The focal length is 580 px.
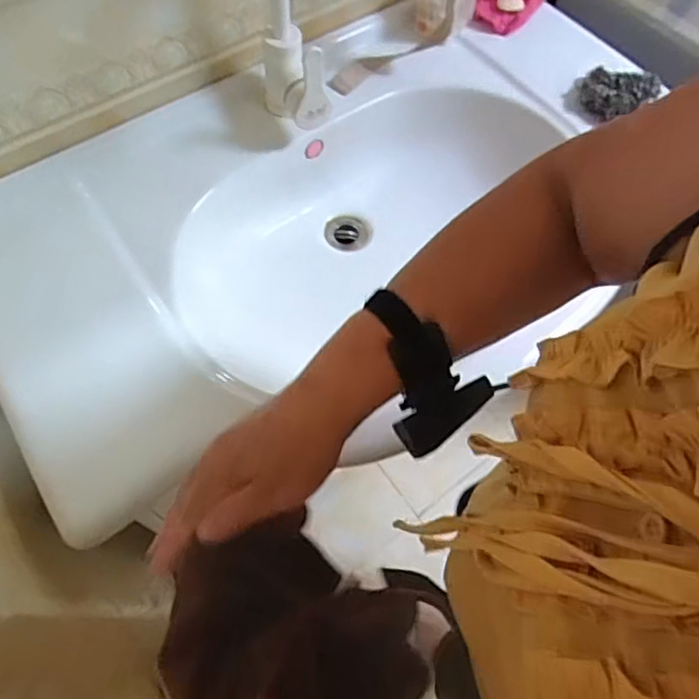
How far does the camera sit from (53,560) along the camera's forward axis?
53.8 cm

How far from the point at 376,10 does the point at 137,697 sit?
4.156 feet

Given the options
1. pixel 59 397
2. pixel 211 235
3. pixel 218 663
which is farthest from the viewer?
pixel 211 235

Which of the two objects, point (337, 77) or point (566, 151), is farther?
point (337, 77)

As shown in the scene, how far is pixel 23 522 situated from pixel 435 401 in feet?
1.266

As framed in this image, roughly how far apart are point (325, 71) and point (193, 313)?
1.388 ft

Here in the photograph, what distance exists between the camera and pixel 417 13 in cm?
81.4

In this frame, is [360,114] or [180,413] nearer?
[180,413]

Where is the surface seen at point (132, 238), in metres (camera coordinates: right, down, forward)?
(-0.248, -0.127, 0.636)

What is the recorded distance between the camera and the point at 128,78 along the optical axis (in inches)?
25.17

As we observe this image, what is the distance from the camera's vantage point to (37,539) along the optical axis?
20.93 inches

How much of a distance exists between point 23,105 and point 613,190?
0.597m

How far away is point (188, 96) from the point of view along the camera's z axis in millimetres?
696

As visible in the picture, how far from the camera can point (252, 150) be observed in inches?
28.82

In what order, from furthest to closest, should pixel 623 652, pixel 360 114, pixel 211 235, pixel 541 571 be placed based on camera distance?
pixel 360 114 → pixel 211 235 → pixel 541 571 → pixel 623 652

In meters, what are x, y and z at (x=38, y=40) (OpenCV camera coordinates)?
(-0.319, -0.316, 0.540)

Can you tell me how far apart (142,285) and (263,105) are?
31.1cm

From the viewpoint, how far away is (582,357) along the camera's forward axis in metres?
0.260

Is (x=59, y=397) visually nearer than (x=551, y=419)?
No

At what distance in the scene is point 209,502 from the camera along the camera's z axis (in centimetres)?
37.3

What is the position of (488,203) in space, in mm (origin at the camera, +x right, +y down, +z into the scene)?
(98, -105, 405)

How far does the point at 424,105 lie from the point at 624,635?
729 millimetres

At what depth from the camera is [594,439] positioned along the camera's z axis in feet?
0.793
